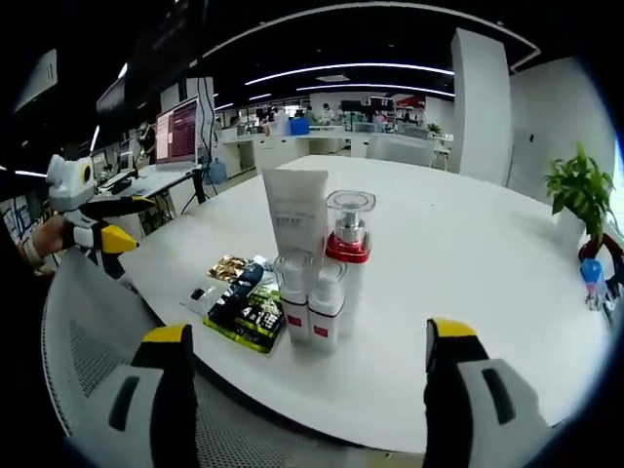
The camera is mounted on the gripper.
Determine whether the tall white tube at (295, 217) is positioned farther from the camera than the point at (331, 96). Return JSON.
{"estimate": false}
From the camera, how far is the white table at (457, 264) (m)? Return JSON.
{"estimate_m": 0.305}
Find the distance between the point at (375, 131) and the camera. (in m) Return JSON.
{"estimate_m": 2.983}
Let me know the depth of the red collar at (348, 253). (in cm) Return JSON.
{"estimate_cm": 16.1}
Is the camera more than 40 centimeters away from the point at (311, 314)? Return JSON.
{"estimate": false}
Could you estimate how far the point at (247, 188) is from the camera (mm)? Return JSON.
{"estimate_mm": 725}
